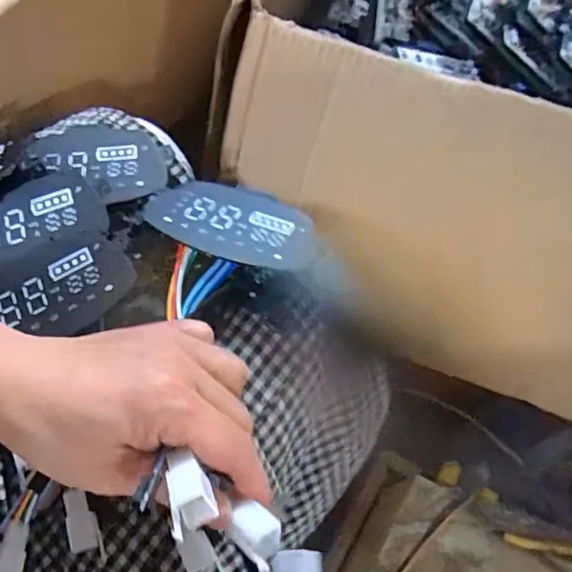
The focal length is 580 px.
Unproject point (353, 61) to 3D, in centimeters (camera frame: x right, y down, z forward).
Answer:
(3.9, -13.7, 38.0)

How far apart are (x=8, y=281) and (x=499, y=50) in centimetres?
48.3

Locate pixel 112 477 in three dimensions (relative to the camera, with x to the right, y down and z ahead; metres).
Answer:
(-0.072, 0.080, 0.227)

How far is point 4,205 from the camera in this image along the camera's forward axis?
0.34 meters

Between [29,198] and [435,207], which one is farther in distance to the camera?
[435,207]

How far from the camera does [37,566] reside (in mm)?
277

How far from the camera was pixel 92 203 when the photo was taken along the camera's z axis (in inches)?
13.75

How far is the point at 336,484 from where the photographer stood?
413 mm

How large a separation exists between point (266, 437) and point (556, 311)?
251 millimetres

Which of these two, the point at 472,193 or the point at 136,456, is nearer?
the point at 136,456

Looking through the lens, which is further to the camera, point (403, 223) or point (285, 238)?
point (403, 223)

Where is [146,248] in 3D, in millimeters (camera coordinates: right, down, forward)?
(-85, -22, 344)

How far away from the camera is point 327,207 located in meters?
0.46

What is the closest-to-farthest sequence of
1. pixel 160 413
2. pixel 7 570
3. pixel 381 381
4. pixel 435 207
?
pixel 160 413
pixel 7 570
pixel 381 381
pixel 435 207

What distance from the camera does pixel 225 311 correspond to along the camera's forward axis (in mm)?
349

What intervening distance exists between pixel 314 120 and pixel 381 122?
0.04m

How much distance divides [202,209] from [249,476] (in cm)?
17.1

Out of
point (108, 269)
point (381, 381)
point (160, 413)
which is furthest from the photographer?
point (381, 381)

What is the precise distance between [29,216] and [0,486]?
6.44 inches

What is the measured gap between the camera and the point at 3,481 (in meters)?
0.30

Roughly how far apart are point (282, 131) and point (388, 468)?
1.311 feet

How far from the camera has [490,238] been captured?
0.45 m

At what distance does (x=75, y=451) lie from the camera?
0.22m
